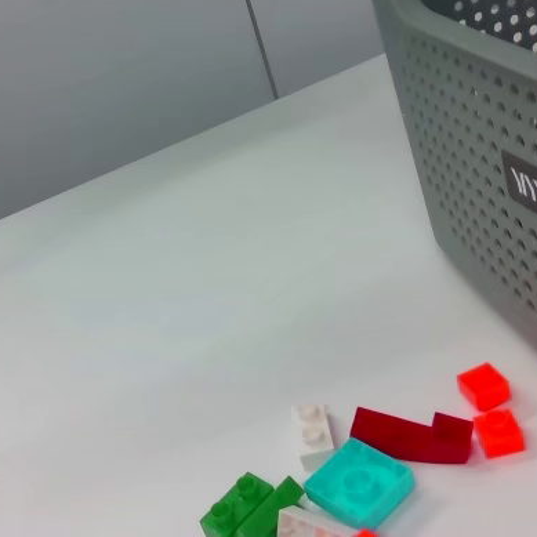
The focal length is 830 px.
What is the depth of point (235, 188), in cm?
60.8
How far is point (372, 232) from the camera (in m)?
0.50
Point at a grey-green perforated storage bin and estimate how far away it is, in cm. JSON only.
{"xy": [494, 47], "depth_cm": 28.7}
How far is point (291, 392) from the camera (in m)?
0.41
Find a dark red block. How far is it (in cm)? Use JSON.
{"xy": [402, 439], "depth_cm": 35.3}
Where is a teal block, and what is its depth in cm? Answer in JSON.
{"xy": [362, 482], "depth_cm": 33.9}
